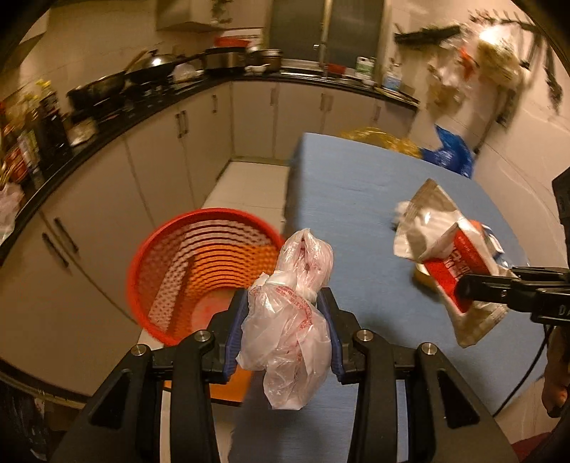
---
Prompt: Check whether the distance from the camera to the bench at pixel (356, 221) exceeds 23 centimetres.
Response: Yes.

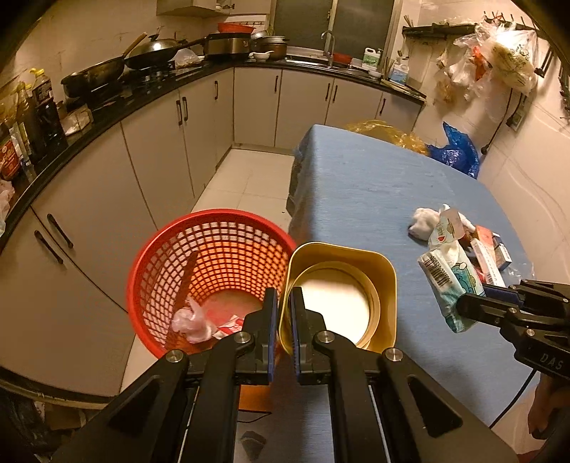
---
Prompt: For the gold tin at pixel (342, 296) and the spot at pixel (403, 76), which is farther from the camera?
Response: The spot at pixel (403, 76).

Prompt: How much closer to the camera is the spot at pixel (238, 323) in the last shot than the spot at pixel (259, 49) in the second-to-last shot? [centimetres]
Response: 104.5 centimetres.

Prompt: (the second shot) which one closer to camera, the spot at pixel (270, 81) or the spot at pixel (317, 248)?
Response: The spot at pixel (317, 248).

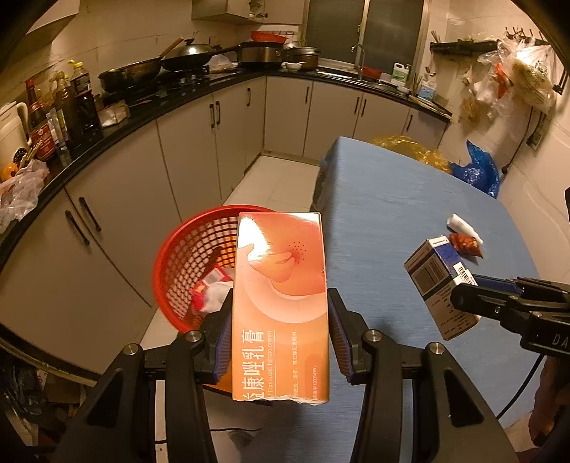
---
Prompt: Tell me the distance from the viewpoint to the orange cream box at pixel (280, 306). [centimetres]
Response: 9.9 centimetres.

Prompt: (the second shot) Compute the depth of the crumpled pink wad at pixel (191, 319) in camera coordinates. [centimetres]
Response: 26.9 centimetres.

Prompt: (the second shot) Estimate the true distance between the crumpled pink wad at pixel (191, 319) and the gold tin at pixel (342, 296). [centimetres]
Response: 23.1 centimetres.

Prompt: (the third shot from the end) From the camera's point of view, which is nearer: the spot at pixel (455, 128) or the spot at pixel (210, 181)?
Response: The spot at pixel (455, 128).

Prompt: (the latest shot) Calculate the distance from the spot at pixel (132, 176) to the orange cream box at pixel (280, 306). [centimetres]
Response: 71.1 centimetres.

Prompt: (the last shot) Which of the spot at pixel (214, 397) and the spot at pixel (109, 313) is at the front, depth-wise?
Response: The spot at pixel (109, 313).

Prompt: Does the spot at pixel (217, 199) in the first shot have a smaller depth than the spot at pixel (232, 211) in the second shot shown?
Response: No.

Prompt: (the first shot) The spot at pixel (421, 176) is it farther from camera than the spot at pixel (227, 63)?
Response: No.

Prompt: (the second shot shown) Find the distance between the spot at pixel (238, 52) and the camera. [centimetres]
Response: 111.3 centimetres.

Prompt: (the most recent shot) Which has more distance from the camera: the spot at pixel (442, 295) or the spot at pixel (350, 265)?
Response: The spot at pixel (350, 265).

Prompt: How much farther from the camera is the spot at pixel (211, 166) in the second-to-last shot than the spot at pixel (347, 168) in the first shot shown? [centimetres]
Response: 93.9 centimetres.

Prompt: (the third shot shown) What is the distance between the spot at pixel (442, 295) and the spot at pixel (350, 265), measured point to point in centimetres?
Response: 15.0 centimetres.

